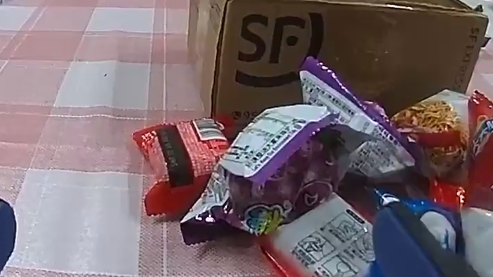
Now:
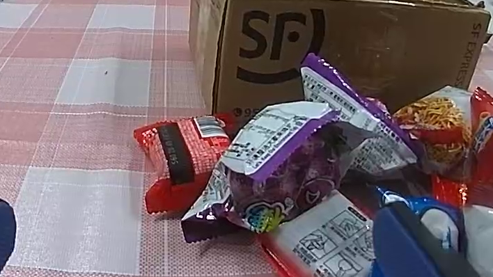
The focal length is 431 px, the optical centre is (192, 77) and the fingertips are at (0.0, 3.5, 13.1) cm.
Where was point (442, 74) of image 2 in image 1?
[440, 78]
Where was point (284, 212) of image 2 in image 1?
[283, 215]
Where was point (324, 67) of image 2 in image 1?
[323, 70]
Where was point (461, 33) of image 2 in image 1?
[459, 37]
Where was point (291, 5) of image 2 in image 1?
[290, 8]
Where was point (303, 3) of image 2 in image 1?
[301, 7]
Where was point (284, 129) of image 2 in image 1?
[283, 132]
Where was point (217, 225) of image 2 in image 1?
[216, 227]
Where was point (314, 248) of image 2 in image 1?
[312, 250]
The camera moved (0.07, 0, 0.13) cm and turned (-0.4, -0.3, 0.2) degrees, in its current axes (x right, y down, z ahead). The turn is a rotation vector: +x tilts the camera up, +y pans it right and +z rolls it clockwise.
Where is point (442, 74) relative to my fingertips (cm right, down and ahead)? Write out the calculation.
Same point in image 1: (440, 78)
Lens distortion: too large to triangulate
Estimated depth ~ 27.5 cm
Right of the camera ~ 18.2 cm
Down from the camera ~ -0.2 cm
Offset = (right, down, depth) - fingertips = (18.2, -0.2, 27.5) - (0.0, 3.5, 13.1) = (18.2, -3.7, 14.4) cm
Is that point where the fingertips would close? no
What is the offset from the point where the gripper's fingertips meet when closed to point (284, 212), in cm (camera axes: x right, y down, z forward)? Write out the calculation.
Same point in image 1: (283, 215)
Lens distortion: small
Corrected for the turn = (283, 215) rotated by (0.4, 0.3, -0.2) degrees = (286, 212)
Disparity in x = 286 - 284 = 2 px, too small to triangulate
Estimated depth ~ 19.1 cm
Right of the camera ~ 4.3 cm
Down from the camera ~ 6.3 cm
Offset = (right, down, depth) - fingertips = (4.3, 6.3, 19.1) - (0.0, 3.5, 13.1) = (4.3, 2.8, 6.0) cm
Is that point where the fingertips would close? no
